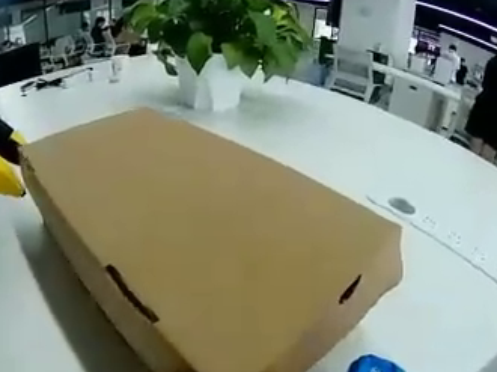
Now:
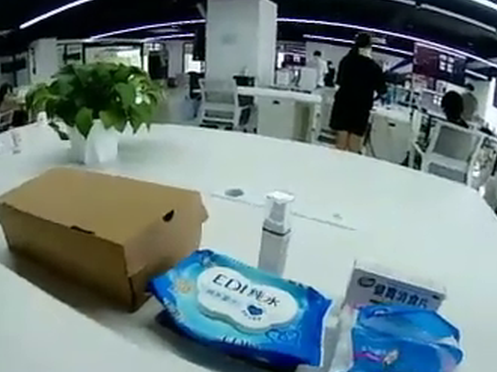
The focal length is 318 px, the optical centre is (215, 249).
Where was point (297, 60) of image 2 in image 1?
[432, 49]
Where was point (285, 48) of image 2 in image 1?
[419, 34]
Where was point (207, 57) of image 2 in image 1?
[341, 25]
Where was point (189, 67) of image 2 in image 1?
[320, 31]
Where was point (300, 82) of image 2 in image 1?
[435, 72]
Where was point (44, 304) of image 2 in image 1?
[56, 369]
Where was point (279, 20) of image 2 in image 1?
[418, 3]
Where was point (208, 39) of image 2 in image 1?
[344, 7]
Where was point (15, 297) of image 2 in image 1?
[19, 330]
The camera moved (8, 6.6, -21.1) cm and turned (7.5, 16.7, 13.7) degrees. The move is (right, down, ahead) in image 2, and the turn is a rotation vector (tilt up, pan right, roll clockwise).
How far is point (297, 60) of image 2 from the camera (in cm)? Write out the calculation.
Same point in image 1: (432, 49)
Lens distortion: too large to triangulate
Depth ≈ 547.8 cm
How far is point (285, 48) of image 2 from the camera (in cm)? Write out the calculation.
Same point in image 1: (419, 34)
Lens distortion: too large to triangulate
Depth ≈ 552.2 cm
